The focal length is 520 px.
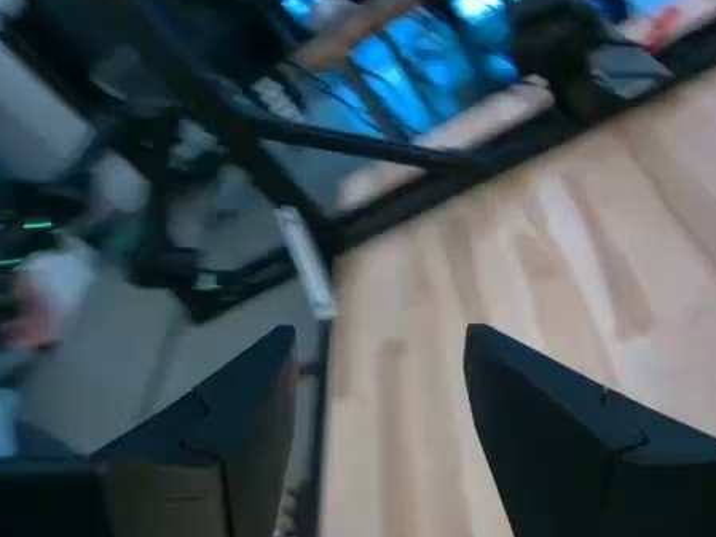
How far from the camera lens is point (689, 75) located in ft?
1.77

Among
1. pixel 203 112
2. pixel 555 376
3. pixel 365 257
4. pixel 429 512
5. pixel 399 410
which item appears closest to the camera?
pixel 555 376

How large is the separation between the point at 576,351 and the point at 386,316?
0.686 ft

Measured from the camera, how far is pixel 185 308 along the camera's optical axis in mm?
783

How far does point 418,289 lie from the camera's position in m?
0.57

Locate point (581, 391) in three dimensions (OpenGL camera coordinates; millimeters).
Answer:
(33, -18, -78)

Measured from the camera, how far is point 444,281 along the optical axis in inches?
22.03

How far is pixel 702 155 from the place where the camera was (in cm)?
47.5

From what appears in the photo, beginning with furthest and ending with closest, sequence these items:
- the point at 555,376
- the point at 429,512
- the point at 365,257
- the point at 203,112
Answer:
the point at 365,257 > the point at 203,112 > the point at 429,512 > the point at 555,376

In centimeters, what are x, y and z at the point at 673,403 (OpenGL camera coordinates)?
(21.7, -9.3, -36.3)

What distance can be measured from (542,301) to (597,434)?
42.9 cm

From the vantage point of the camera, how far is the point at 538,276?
0.49 metres

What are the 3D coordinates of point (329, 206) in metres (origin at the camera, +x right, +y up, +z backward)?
(-0.041, 0.089, -0.744)

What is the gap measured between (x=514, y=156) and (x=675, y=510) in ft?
1.96

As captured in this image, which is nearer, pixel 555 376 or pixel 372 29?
pixel 555 376

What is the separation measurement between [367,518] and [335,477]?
0.05 metres

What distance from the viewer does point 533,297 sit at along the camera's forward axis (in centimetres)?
48.1

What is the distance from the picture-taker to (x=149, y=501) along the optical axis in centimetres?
3.9

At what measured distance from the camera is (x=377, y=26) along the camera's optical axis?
131.2 centimetres

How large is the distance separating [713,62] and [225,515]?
65.0 centimetres

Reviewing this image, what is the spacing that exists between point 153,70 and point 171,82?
0.78 inches

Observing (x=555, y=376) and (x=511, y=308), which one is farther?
(x=511, y=308)
